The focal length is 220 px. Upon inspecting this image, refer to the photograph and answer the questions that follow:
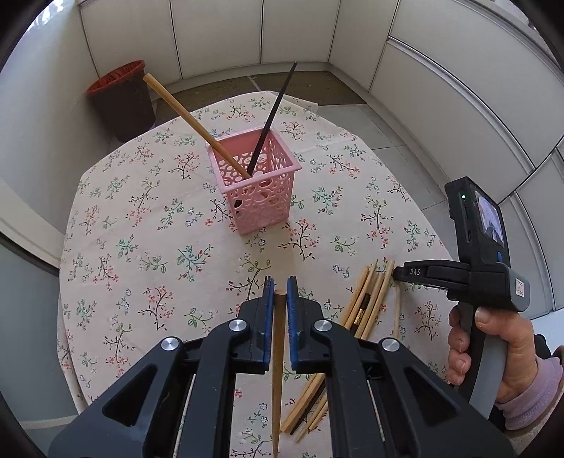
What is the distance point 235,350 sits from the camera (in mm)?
69

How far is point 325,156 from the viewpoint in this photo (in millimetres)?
346

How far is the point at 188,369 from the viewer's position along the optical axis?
0.208 feet

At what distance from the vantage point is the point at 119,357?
184 millimetres

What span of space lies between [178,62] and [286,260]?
3.433ft

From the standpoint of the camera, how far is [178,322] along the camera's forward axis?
0.219m

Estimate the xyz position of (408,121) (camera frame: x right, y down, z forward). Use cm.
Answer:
(51.2, -44.1, 69.3)

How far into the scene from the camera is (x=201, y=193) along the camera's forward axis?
29.8 cm

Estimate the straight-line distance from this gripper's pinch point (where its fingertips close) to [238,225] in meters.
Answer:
0.132

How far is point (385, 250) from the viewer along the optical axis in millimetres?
277

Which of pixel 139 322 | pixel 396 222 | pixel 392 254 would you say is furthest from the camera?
pixel 396 222

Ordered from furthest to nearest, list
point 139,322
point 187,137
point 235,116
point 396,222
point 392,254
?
1. point 235,116
2. point 187,137
3. point 396,222
4. point 392,254
5. point 139,322

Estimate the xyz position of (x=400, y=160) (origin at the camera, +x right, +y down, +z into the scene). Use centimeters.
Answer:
(46.9, -27.8, 74.1)

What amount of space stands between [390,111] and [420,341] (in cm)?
90.8

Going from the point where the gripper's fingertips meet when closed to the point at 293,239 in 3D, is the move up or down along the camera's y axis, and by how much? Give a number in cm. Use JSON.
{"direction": "up", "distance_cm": 2.3}

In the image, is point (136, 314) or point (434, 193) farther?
point (434, 193)

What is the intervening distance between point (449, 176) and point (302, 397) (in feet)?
2.684

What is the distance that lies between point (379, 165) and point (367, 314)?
25.4cm

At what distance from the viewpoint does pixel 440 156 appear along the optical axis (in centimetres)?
61.3

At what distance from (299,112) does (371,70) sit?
701mm

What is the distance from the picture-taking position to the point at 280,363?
4.50 inches

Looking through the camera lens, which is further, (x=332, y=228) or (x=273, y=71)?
(x=273, y=71)

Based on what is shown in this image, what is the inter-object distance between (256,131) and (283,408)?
31.3cm

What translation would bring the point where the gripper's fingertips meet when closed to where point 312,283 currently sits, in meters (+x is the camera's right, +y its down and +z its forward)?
(0.036, 0.028, 0.122)

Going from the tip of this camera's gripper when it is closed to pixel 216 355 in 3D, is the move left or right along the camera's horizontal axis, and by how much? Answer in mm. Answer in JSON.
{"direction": "left", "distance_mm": 21}

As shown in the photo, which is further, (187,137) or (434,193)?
(434,193)

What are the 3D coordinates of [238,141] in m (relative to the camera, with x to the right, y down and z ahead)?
(-0.048, -0.099, 0.224)
